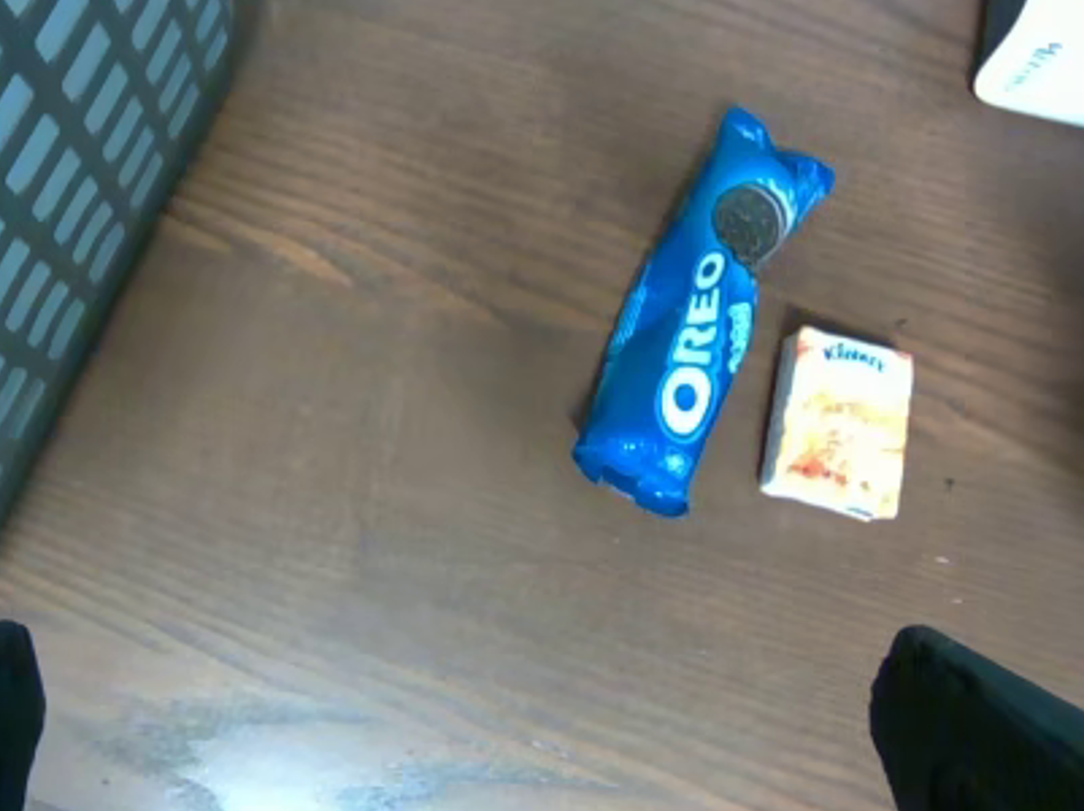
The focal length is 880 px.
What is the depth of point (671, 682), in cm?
37.6
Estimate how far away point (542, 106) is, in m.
0.450
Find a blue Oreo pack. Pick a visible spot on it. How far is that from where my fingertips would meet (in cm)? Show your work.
Where the fingertips would meet: pixel (444, 675), depth ≈ 9.5 cm
Blue Oreo pack: pixel (682, 333), depth ≈ 38.6 cm
Ahead = object depth - fingertip depth = 38.6 - 9.5 = 29.1 cm
Right of the fingertips ≈ 10.2 cm
Down from the fingertips ≈ -4.7 cm
Distance = √(ahead² + right² + down²) = √(29.1² + 10.2² + (-4.7)²) = 31.2 cm
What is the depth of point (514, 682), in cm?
37.6
